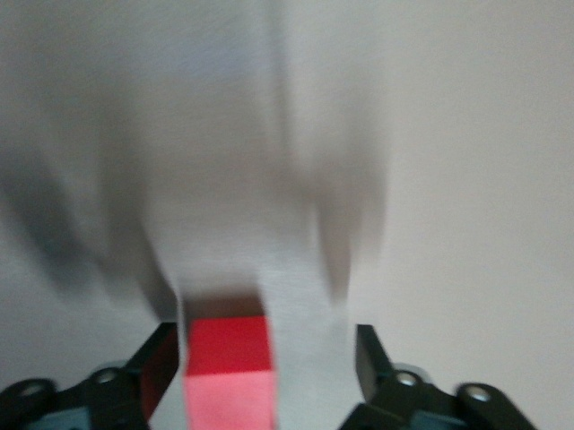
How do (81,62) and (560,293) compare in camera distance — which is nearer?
(81,62)

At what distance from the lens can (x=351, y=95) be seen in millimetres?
131

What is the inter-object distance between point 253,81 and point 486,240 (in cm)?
12.8

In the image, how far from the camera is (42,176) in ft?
0.420

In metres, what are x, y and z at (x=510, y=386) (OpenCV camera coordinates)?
(0.130, 0.099, 0.203)

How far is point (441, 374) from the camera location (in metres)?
0.193

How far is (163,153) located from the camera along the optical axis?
130 millimetres

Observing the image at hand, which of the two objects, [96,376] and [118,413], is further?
[96,376]

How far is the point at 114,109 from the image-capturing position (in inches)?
4.80

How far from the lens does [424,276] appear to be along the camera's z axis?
16.6 centimetres

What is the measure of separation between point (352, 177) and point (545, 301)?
132mm

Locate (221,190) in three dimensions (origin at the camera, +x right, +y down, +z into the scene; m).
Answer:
(-0.027, -0.011, 0.137)

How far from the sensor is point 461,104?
0.451 feet

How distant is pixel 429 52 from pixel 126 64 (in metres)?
0.109

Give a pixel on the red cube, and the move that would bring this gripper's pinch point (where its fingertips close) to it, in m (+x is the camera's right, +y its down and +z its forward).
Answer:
(228, 357), offset (-0.014, -0.007, -0.026)

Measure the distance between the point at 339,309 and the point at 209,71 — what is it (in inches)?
4.63

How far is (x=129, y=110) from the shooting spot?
0.402 ft
